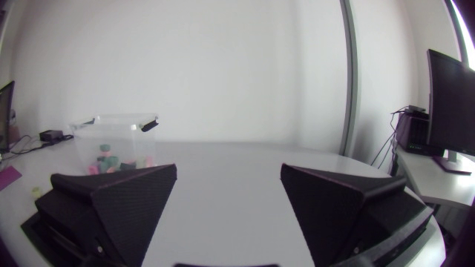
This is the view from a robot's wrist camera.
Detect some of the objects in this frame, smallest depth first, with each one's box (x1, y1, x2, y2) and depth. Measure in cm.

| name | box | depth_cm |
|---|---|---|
| clear plastic bin | [70, 113, 158, 174] | 36.0 |
| green block | [105, 156, 119, 167] | 37.9 |
| green block | [99, 161, 110, 174] | 38.3 |
| pink block | [88, 165, 99, 175] | 38.5 |
| green block | [136, 156, 146, 168] | 41.6 |
| pink block | [145, 156, 154, 168] | 47.6 |

